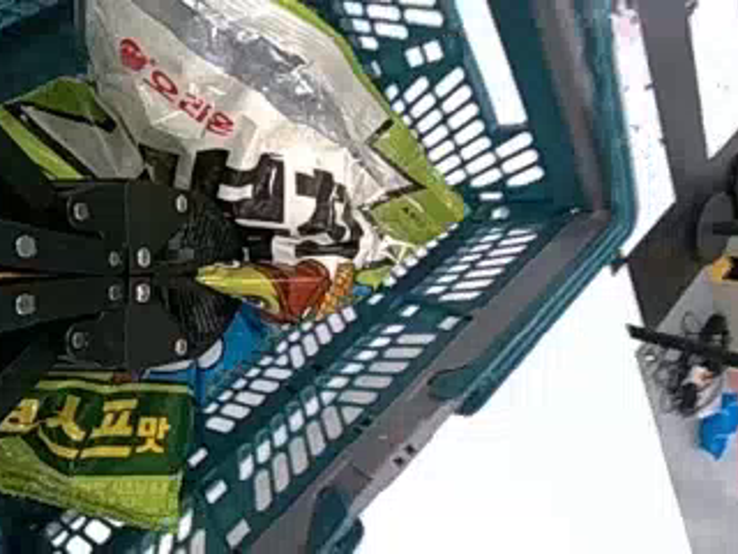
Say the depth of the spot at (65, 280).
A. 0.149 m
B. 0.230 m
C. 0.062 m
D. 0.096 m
A
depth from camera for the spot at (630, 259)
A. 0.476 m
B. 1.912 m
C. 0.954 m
B
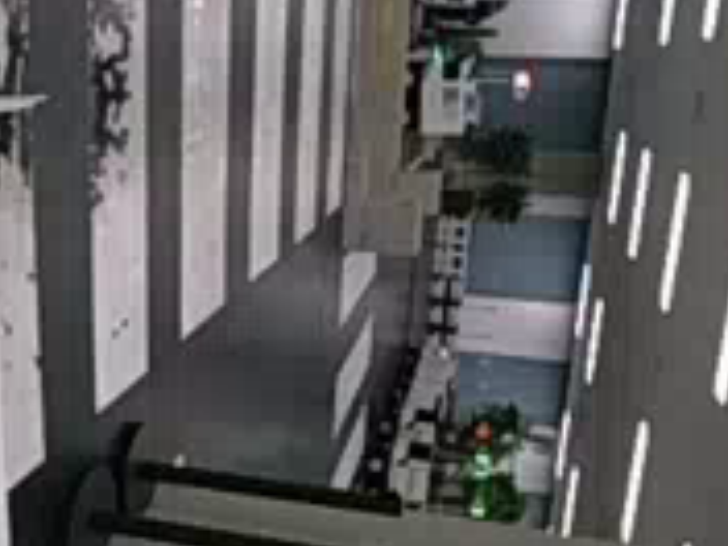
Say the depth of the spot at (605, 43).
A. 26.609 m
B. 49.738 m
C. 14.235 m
C
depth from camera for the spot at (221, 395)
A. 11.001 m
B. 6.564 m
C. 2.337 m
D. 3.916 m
D
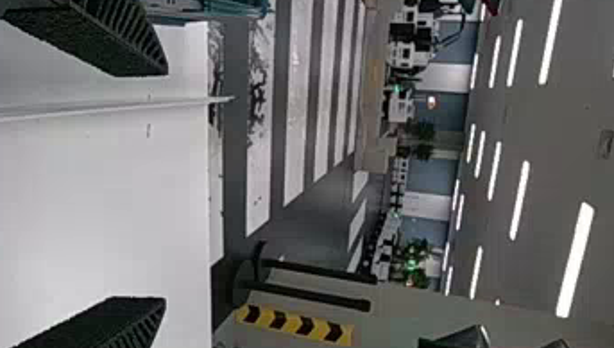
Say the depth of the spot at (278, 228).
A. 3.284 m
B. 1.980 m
A
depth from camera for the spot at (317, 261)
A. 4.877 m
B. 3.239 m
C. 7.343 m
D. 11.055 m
A
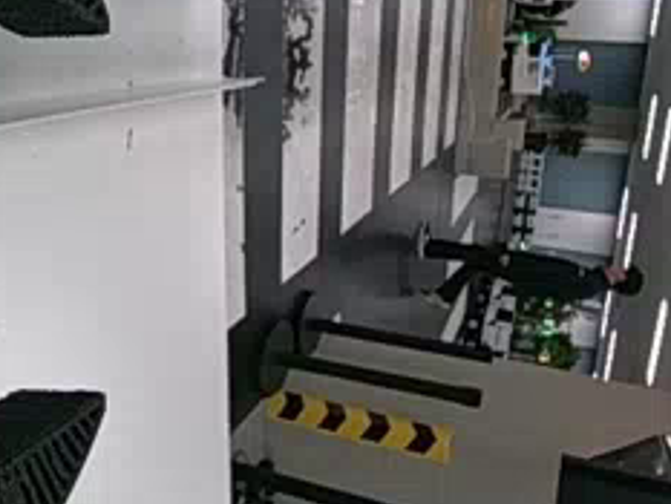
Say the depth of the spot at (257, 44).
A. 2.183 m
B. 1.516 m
A
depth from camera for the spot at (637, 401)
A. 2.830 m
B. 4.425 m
A
